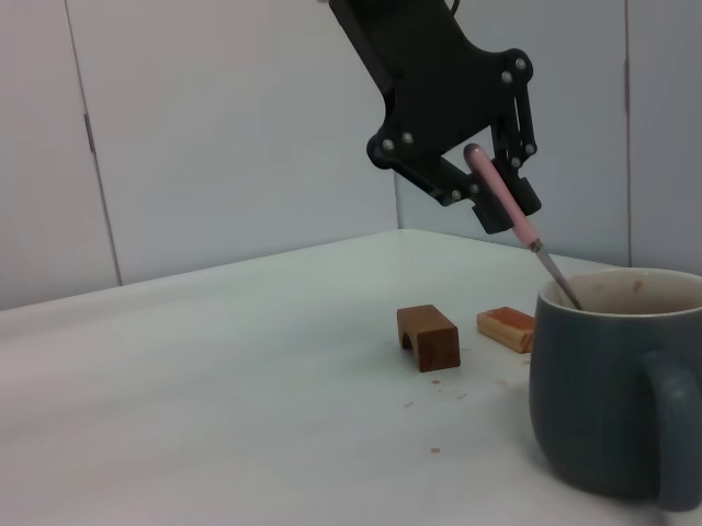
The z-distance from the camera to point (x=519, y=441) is three hundred fifty-seven millimetres.
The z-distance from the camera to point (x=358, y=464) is three hundred fifty-one millimetres.
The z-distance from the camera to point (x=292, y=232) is nine hundred nine millimetres.
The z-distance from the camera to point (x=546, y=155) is seven hundred twenty-five millimetres.
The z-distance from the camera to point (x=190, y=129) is eight hundred twenty-four millimetres.
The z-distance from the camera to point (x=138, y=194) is eight hundred eleven millimetres.
